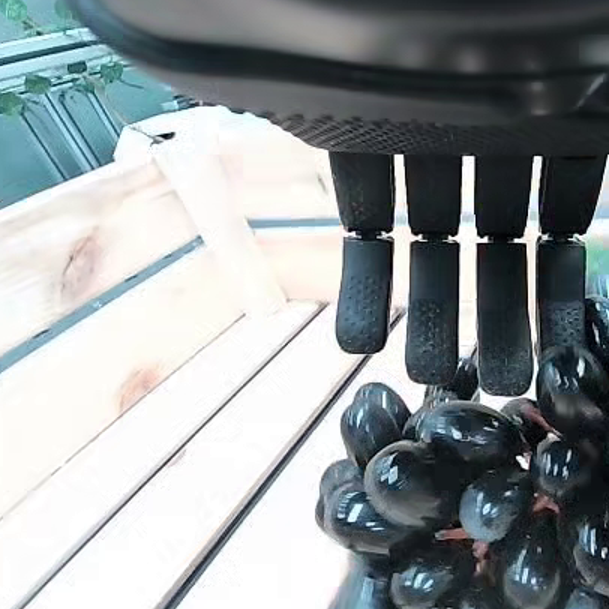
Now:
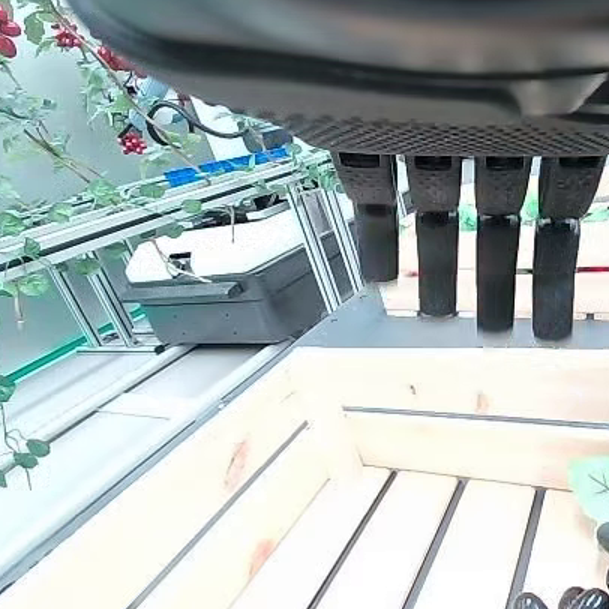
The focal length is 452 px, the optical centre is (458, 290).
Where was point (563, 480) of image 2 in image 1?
hidden
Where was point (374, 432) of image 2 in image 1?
[297, 258]
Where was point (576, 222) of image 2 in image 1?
moved
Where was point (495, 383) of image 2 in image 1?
hidden
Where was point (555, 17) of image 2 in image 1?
on the gripper
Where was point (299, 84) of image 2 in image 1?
on the gripper
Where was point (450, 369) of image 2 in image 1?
hidden
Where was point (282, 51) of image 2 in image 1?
on the gripper
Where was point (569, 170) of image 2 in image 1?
on the gripper
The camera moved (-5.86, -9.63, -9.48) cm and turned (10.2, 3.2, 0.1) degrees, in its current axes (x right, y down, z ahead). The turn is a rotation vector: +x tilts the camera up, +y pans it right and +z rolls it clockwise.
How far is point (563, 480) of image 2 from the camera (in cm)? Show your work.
Match in image 1: hidden, so can't triangulate
Depth ~ 36.6 cm
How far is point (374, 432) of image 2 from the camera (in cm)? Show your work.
Match in image 1: (297, 258)
Lens distortion: small
Corrected for the turn = (297, 258) rotated by (-10.2, -3.2, -0.1) degrees = (267, 339)
Disparity in x = 267 - 374 = -107 px
Pixels from centre = 267 - 458 = -191 px
Depth = (focal length * move right - pixels from centre * move ahead) / disparity = (452 * (-5.86) - (-191) * (-9.48)) / (-107) = (-2648.72 - 1810.68) / (-107) = -4459.4 / (-107) = 41.7 cm
